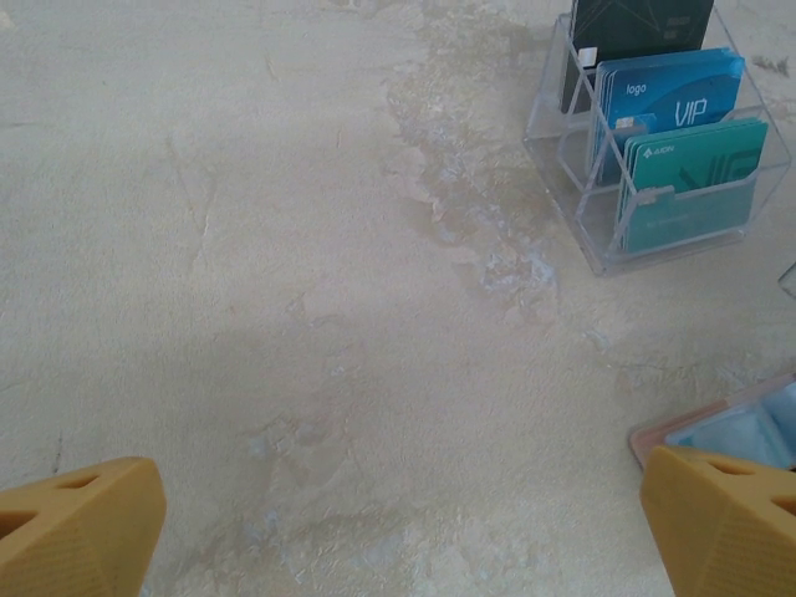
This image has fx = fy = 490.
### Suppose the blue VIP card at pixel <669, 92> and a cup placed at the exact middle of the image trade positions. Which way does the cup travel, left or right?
right

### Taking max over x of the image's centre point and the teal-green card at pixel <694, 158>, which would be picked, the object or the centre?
the object

